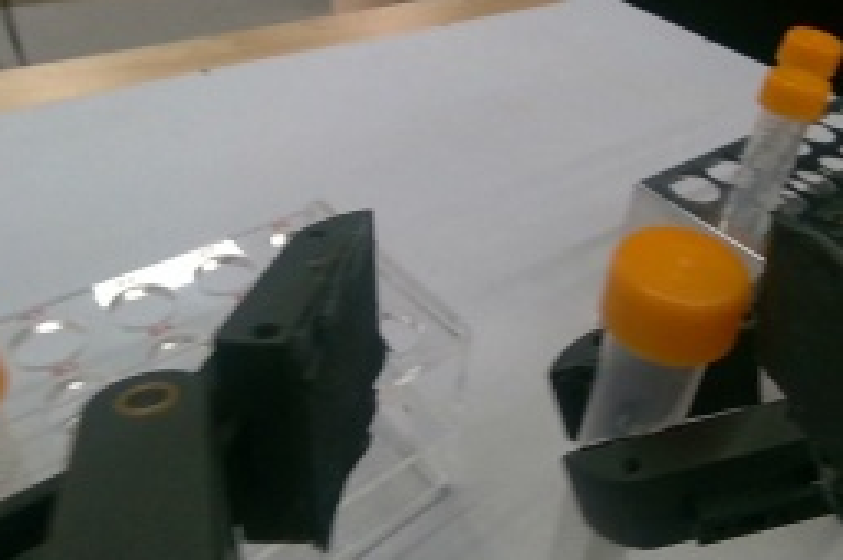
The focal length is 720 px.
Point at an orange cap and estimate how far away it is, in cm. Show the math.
Position in the image: (679, 278)
Opposite edges: (604, 296), (749, 296)
Size in pixels = 749 − 604 = 145 px
Physical size ≈ 2.2 cm
Distance from the camera = focal length × physical size ÷ size in pixels = 720 × 2.2 ÷ 145 = 10.9 cm
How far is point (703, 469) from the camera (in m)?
0.11
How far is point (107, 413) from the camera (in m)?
0.07
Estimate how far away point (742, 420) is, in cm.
11.7
